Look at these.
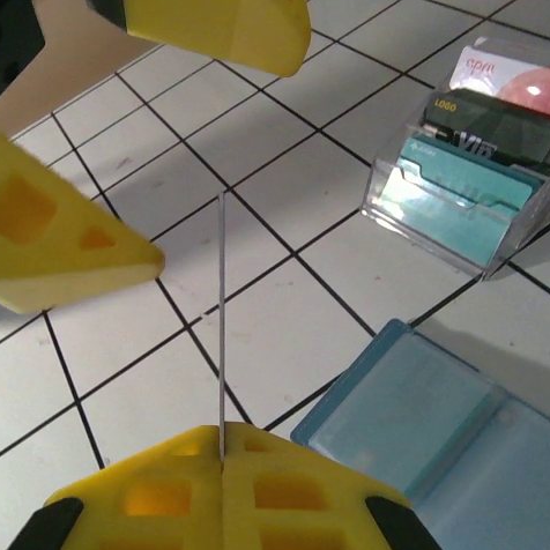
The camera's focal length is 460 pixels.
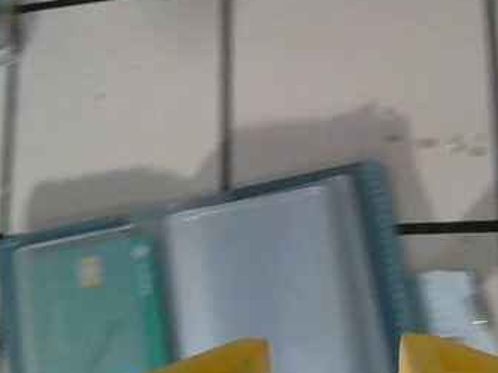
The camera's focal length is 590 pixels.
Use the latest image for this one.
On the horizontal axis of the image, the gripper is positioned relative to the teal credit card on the right.
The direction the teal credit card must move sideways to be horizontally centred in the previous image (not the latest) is left.
